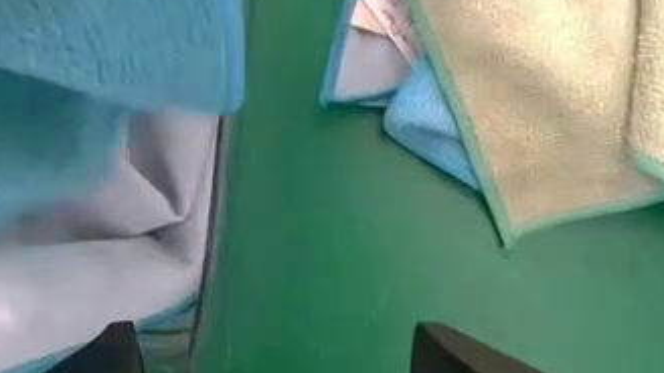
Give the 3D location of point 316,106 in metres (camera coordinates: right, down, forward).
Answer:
(-0.008, -0.036, 0.308)

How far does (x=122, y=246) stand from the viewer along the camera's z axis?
233 mm

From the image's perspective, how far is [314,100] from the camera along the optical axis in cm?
30.9

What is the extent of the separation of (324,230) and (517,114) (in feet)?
0.301

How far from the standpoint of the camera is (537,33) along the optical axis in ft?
0.871

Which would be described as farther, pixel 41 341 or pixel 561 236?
pixel 561 236

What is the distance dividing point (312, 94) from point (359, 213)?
0.058m

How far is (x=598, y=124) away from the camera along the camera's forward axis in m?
0.270

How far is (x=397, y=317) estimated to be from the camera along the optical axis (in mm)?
299

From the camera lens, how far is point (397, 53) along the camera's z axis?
30.5 cm

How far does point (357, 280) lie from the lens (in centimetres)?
30.1

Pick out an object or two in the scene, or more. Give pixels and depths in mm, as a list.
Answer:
- tub [169,371]: 292 mm

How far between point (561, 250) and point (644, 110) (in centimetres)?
6.8

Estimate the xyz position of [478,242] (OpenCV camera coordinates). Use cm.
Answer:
(6.2, 2.5, 30.2)

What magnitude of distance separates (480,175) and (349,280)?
0.071 metres

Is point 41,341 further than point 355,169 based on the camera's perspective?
No

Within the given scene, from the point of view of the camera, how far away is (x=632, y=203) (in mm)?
283
